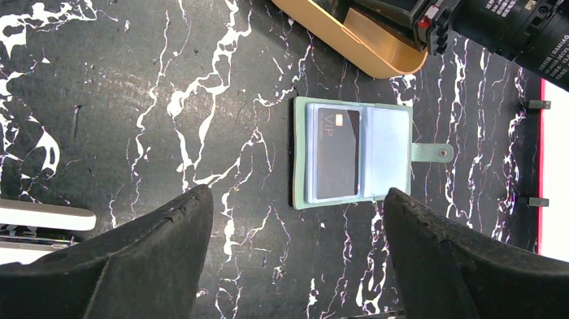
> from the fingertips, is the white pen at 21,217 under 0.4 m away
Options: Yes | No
Yes
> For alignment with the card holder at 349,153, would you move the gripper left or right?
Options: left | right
right
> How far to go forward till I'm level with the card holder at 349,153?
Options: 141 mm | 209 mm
141 mm
